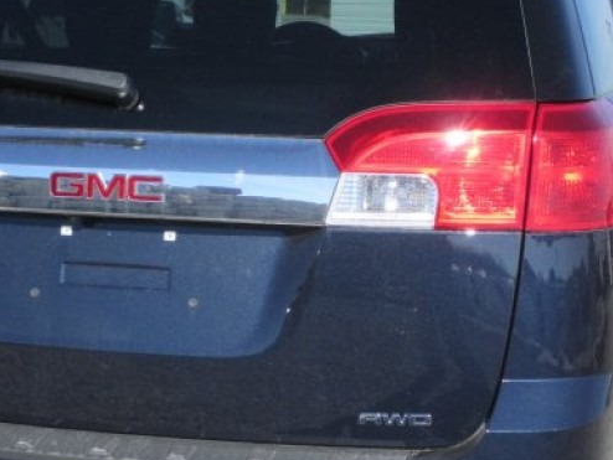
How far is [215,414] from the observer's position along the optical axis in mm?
2859

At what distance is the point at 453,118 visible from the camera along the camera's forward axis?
2.80 metres

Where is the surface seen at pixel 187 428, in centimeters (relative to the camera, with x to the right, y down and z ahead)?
(-22, 37, 288)

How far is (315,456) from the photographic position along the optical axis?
282 cm

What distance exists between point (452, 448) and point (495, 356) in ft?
0.61

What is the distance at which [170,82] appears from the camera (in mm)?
2919

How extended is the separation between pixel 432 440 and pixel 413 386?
11 centimetres

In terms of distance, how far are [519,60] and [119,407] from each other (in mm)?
988

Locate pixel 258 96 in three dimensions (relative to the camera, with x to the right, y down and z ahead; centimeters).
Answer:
(-9, -25, 286)

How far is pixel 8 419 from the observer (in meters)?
2.97

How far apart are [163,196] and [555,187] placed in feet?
2.35

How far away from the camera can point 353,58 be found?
9.53 feet

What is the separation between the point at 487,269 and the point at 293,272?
0.35 m

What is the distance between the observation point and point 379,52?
9.56ft

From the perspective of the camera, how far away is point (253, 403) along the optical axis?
9.31ft

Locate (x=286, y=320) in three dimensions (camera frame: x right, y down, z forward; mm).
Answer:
(-37, 166, 2816)

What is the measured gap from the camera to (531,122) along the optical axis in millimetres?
2815

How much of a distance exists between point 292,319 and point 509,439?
1.47 feet
